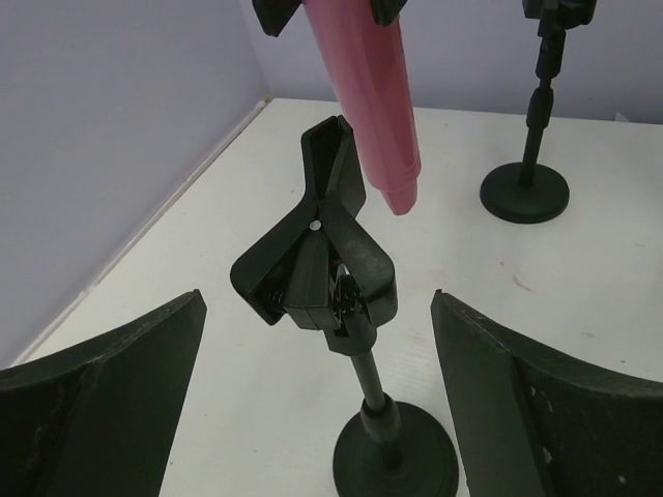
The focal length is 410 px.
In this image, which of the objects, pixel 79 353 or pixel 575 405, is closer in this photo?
pixel 575 405

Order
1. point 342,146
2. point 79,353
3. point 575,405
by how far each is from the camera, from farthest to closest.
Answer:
1. point 342,146
2. point 79,353
3. point 575,405

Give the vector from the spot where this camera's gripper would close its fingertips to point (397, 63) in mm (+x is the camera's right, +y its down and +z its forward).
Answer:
(32, -97, 17)

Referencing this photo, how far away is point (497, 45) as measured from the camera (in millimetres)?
642

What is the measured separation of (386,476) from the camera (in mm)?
347

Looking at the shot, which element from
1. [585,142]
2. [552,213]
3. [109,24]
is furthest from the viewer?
[585,142]

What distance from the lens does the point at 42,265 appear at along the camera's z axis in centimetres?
53.6

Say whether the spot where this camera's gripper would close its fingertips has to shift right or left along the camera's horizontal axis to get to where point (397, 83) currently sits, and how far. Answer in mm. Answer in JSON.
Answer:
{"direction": "right", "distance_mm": 33}

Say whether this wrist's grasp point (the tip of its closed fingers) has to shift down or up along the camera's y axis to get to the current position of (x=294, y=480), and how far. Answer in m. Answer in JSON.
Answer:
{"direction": "down", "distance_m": 0.189}

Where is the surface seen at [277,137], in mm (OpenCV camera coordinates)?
(-107, -218, 760)

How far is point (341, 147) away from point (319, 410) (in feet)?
1.072

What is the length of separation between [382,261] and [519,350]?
0.148 feet

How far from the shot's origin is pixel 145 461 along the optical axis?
0.103 metres

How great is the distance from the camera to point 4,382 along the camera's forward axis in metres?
0.070

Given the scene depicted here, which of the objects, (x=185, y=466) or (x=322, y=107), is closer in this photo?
(x=185, y=466)

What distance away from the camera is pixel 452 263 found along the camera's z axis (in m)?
0.495

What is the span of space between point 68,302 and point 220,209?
25.4 centimetres

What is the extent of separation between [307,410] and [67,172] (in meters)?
0.446

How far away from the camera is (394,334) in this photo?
44.6cm

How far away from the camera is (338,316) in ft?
0.432

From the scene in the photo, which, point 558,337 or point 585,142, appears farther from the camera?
point 585,142

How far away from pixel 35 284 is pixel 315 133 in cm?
55.6

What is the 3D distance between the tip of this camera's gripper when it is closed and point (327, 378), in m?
0.300

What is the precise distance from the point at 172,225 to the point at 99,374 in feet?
1.987

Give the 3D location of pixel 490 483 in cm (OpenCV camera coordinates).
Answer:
(3.7, 5.5, 9.6)

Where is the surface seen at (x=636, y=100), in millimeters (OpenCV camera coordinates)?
(469, -237, 622)

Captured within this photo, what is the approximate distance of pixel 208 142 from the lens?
76.8 cm
